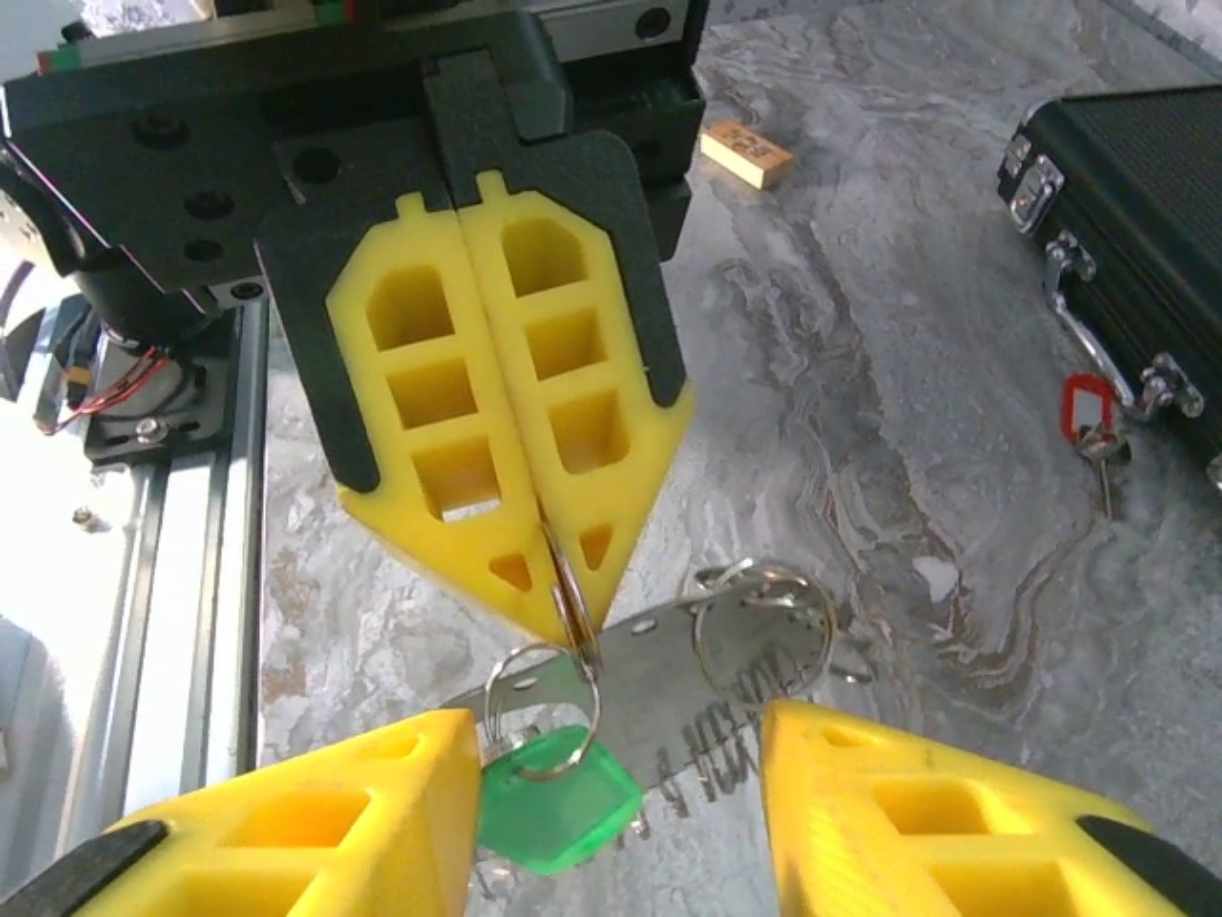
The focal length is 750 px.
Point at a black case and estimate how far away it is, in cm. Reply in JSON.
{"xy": [1110, 180], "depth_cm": 38.4}
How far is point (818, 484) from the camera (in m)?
0.356
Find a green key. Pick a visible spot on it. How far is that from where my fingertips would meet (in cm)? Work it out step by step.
Where the fingertips would meet: at (622, 741), depth ≈ 9.3 cm
Green key: at (545, 826), depth ≈ 10.0 cm
Ahead = object depth - fingertip depth = 10.0 - 9.3 = 0.7 cm
Right of the fingertips ≈ -1.0 cm
Down from the fingertips ≈ 1.4 cm
Distance = √(ahead² + right² + down²) = √(0.7² + (-1.0)² + 1.4²) = 1.9 cm
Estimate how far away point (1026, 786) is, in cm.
6.8
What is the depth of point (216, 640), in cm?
31.8
